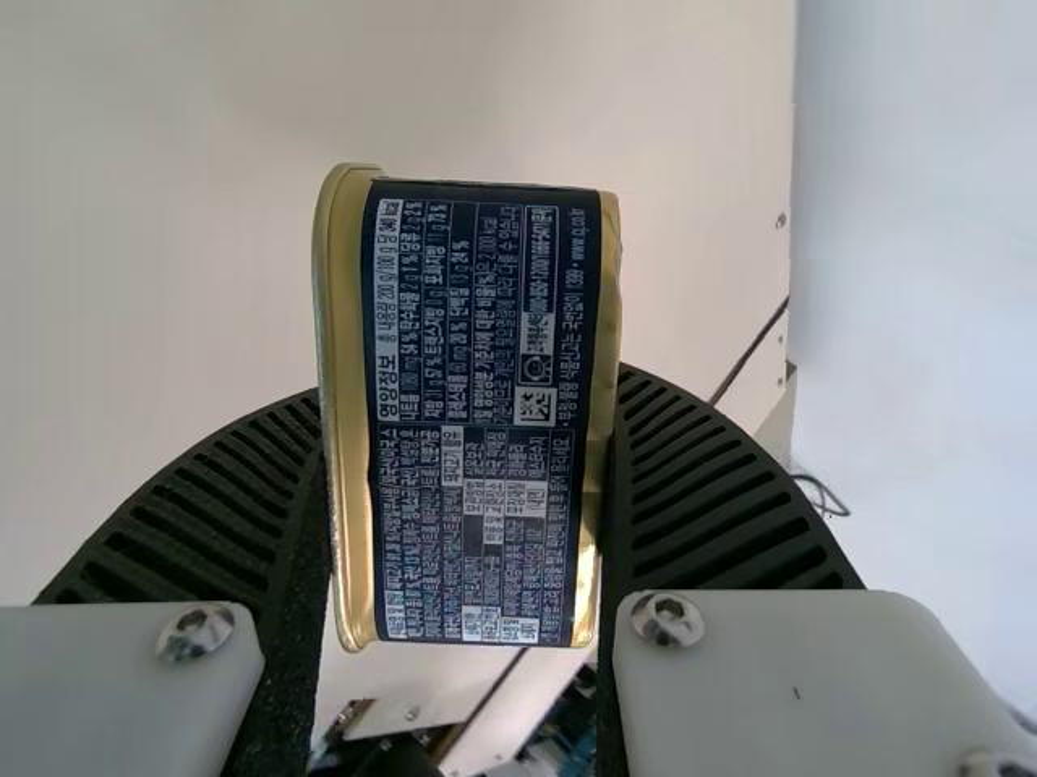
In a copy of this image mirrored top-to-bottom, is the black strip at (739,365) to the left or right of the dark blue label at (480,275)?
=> right
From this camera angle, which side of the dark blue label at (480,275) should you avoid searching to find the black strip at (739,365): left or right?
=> left
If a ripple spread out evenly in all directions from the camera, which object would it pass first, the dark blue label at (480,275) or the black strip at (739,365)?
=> the dark blue label
